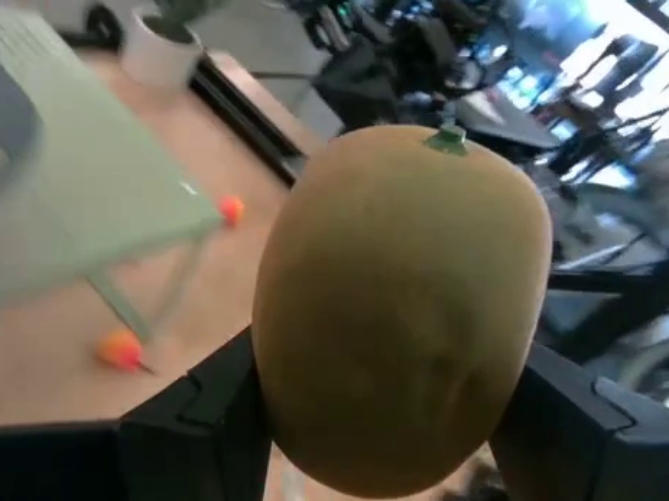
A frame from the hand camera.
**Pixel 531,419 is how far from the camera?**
That's 7.9 cm.

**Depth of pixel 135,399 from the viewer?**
Its depth is about 36.0 cm.

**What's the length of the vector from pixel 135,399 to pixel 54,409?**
Estimated: 5.6 cm.

